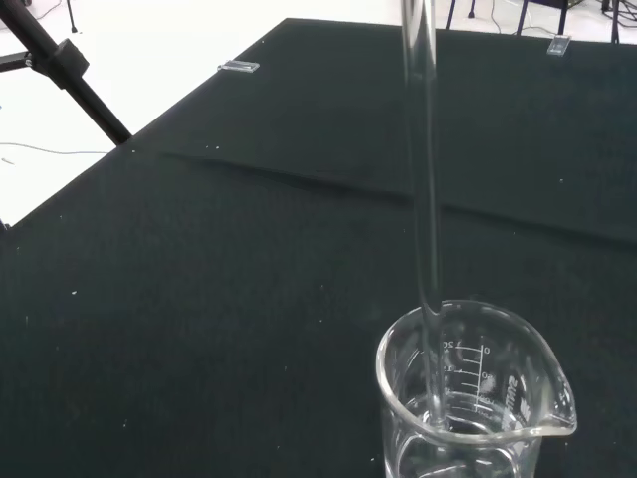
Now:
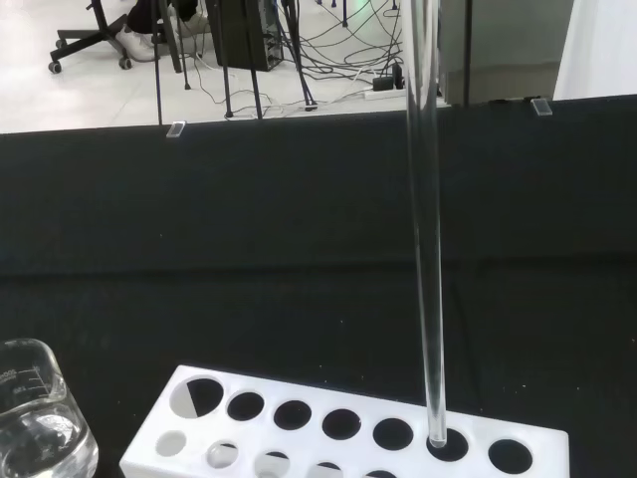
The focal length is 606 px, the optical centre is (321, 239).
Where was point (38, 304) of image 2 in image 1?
[406, 235]
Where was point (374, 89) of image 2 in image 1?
out of view
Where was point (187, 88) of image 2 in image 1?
[470, 16]
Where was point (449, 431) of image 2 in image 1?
out of view
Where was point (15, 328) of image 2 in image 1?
[381, 260]
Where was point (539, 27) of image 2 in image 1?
out of view
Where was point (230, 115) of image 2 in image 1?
hidden
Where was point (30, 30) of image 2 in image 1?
out of view
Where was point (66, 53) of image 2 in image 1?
out of view
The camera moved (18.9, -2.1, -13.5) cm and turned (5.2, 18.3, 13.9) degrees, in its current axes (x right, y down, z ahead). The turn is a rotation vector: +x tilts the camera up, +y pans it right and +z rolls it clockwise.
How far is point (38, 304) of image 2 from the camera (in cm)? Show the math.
In image 1: (406, 235)
Lens distortion: small
Without the rotation = (406, 235) rotated by (-5.2, -18.3, -13.9) degrees = (216, 293)
Parallax in x = 216 - 38 = 178 px
Pixels from centre = 216 - 321 = -105 px
Depth = (focal length * move right - pixels from centre * move ahead) / parallax = (606 * 18.9 - (-105) * (-13.5)) / 178 = (11453.4 - 1417.5) / 178 = 10035.9 / 178 = 56.4 cm
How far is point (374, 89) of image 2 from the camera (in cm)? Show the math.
In image 1: out of view, so can't triangulate
Estimated depth: about 265.9 cm
